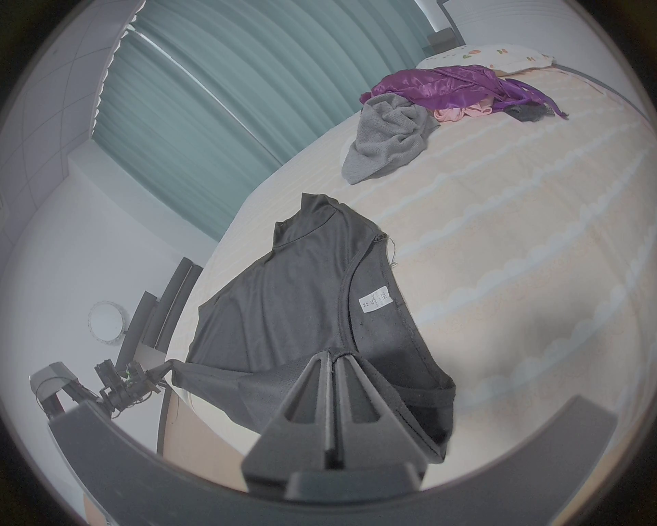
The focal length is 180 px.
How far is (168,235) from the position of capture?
71.59 inches

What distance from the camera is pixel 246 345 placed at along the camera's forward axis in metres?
0.261

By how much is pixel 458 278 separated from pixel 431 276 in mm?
26

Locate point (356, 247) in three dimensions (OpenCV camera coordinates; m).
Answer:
(0.038, -0.020, 0.236)

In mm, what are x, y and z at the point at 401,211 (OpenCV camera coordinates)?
(100, -70, 226)

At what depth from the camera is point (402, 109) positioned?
0.245 metres

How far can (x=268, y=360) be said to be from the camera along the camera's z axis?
21.6 cm

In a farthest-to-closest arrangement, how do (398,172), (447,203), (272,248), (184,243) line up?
1. (184,243)
2. (272,248)
3. (398,172)
4. (447,203)

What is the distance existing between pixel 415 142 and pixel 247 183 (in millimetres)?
1860

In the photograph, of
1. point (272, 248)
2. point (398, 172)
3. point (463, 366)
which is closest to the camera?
point (463, 366)

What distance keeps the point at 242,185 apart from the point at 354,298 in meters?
1.993

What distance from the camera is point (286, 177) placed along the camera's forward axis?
800 mm

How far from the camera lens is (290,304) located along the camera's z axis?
258 millimetres

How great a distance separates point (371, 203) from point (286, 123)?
58.81 inches

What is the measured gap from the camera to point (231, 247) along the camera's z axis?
70.6 centimetres

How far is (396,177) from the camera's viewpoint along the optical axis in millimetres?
273

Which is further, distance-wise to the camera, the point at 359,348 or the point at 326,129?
the point at 326,129

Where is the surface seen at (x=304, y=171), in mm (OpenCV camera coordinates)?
(-97, -364, 660)

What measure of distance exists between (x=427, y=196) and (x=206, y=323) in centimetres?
55.1

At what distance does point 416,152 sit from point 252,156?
1695mm

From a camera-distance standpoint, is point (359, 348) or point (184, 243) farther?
point (184, 243)

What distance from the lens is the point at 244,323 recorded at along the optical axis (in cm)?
29.9

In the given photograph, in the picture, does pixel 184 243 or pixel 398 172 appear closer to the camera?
pixel 398 172
